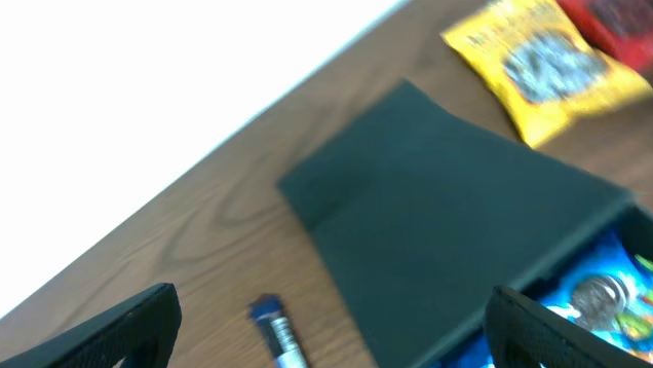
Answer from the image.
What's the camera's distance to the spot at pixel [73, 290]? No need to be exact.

Looks like 17 inches.

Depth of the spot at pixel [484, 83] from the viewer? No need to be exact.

It's 14 inches away.

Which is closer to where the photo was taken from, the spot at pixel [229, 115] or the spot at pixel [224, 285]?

The closer one is the spot at pixel [224, 285].

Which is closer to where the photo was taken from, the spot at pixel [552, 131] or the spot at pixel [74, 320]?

The spot at pixel [552, 131] sits closer.

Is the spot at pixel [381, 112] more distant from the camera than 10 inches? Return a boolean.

true

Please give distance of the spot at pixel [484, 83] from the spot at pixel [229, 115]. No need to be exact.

That's roughly 13 inches.

